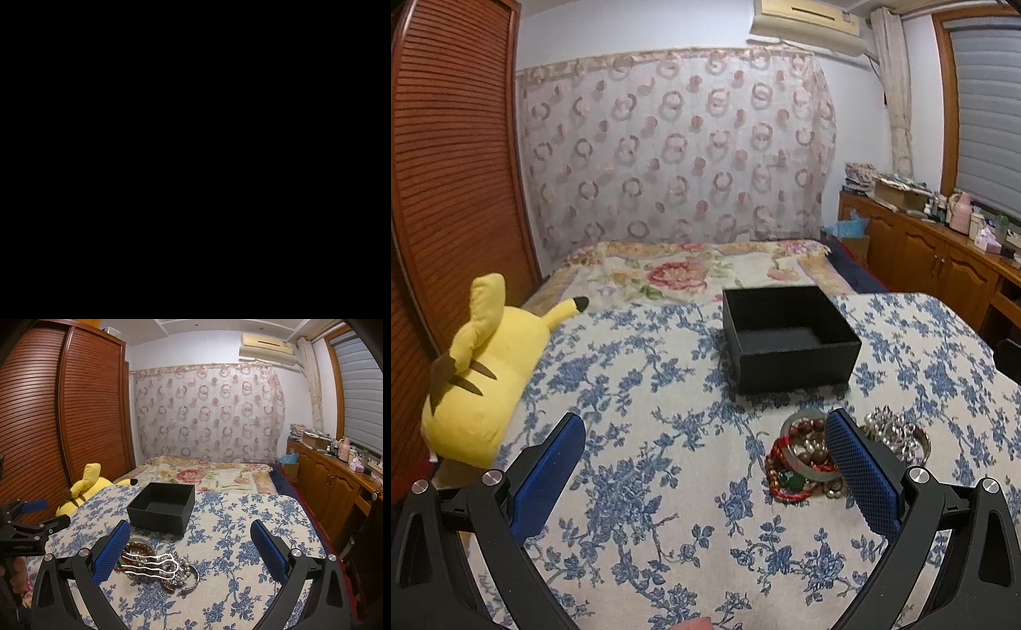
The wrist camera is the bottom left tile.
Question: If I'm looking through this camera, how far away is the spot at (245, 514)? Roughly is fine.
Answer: 34cm

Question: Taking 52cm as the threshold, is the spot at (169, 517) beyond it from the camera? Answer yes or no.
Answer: no

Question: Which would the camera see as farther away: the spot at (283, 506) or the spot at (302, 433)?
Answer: the spot at (302, 433)

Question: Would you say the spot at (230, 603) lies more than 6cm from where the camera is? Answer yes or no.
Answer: yes

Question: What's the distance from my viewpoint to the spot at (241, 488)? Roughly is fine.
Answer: 104cm

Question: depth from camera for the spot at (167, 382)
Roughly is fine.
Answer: 187cm

